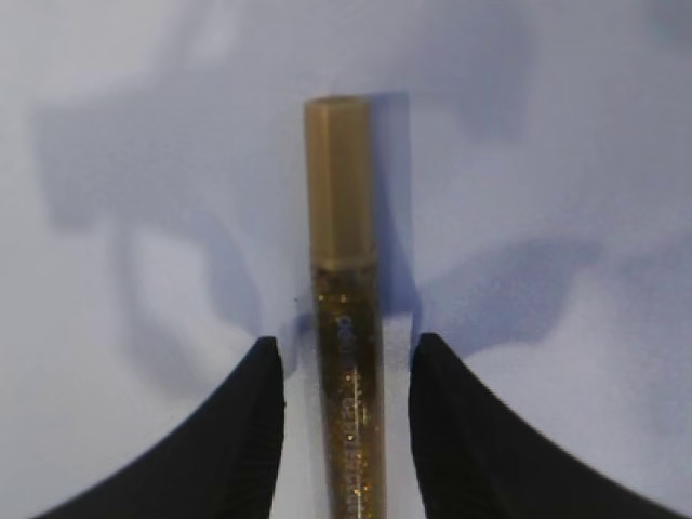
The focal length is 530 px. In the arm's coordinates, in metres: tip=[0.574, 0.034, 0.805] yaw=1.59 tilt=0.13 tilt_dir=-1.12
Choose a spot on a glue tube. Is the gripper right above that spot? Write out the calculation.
Glue tube: at (344, 325)
Going straight down, the gripper lands at: (343, 350)
Gap right in the image ≈ 0.001 m
Gap up in the image ≈ 0.013 m
Image right, in the arm's axes = (cos(yaw), sin(yaw)) = (cos(1.59), sin(1.59)) = (-0.019, 1.000)
Image up, in the arm's axes = (-sin(yaw), cos(yaw)) = (-1.000, -0.019)
Move = gap right · image right + gap up · image up = 0.001 · (-0.019, 1.000) + 0.013 · (-1.000, -0.019) = (-0.013, 0.001) m
Target = tip + move = (0.574, 0.034) + (-0.013, 0.001) = (0.561, 0.035) m
Distance to move = √((-0.013)² + 0.001²) = 0.013 m
Lined up (within 0.02 m)? 0.013 < 0.02, so yes
